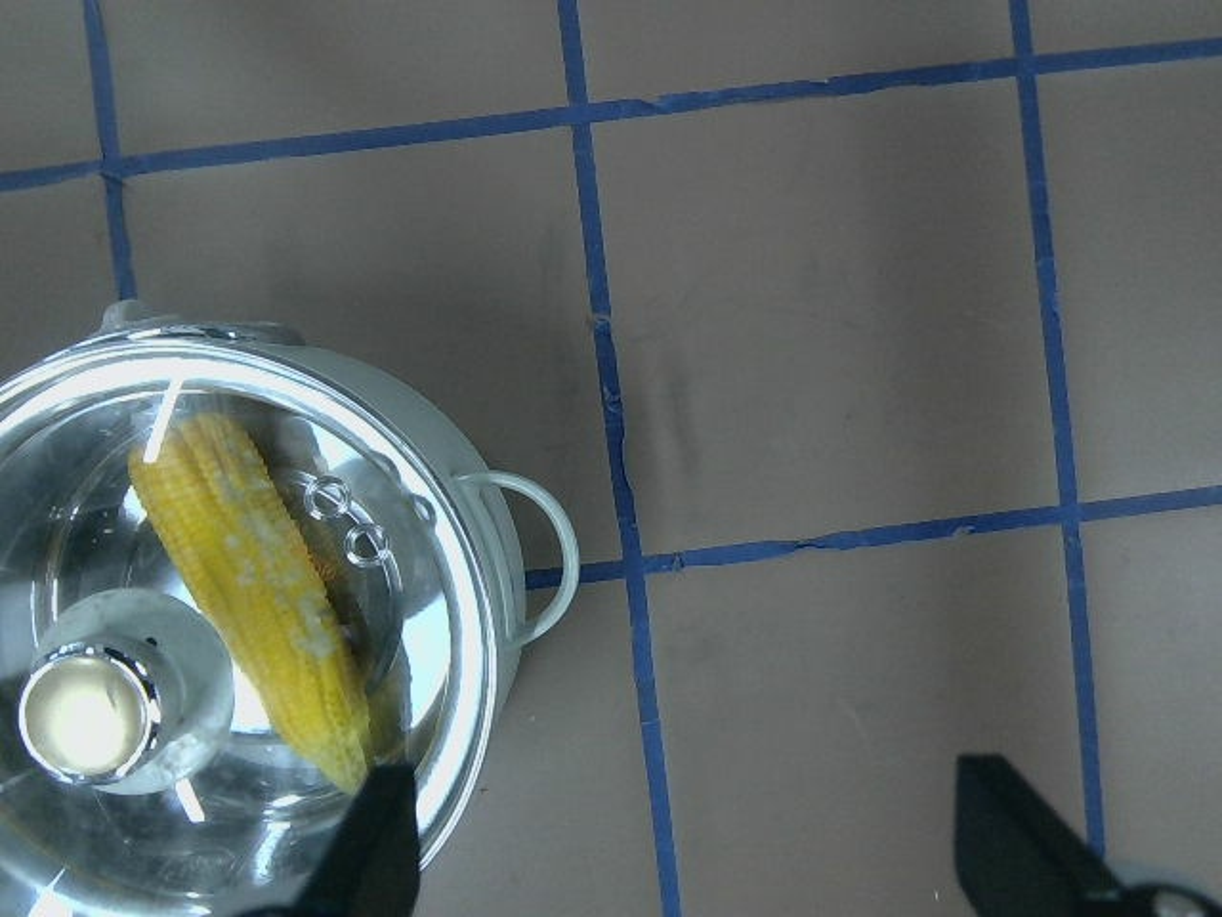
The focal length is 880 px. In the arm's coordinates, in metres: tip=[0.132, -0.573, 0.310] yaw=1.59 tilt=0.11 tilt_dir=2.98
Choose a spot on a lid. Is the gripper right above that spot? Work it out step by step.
Lid: at (197, 476)
Going straight down, the gripper lands at: (629, 576)
Error right in the image ≈ -0.181 m
Error up in the image ≈ 0.056 m
Image right, in the arm's axes = (cos(yaw), sin(yaw)) = (cos(1.59), sin(1.59)) = (-0.019, 1.000)
Image up, in the arm's axes = (-sin(yaw), cos(yaw)) = (-1.000, -0.019)
Move = error right × image right + error up × image up = -0.181 × (-0.019, 1.000) + 0.056 × (-1.000, -0.019) = (-0.053, -0.182) m
Target = tip + move = (0.132, -0.573) + (-0.053, -0.182) = (0.079, -0.755) m
Length of the move = √((-0.053)² + (-0.182)²) = 0.190 m
Lined up (within 0.02 m)? 0.190 ≥ 0.02, so no
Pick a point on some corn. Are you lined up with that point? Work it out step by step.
Corn: at (235, 545)
Going straight down, the gripper lands at: (629, 576)
Error right in the image ≈ -0.167 m
Error up in the image ≈ 0.027 m
Image right, in the arm's axes = (cos(yaw), sin(yaw)) = (cos(1.59), sin(1.59)) = (-0.019, 1.000)
Image up, in the arm's axes = (-sin(yaw), cos(yaw)) = (-1.000, -0.019)
Move = error right × image right + error up × image up = -0.167 × (-0.019, 1.000) + 0.027 × (-1.000, -0.019) = (-0.024, -0.168) m
Target = tip + move = (0.132, -0.573) + (-0.024, -0.168) = (0.108, -0.741) m
Length of the move = √((-0.024)² + (-0.168)²) = 0.170 m
Lined up (within 0.02 m)? 0.170 ≥ 0.02, so no
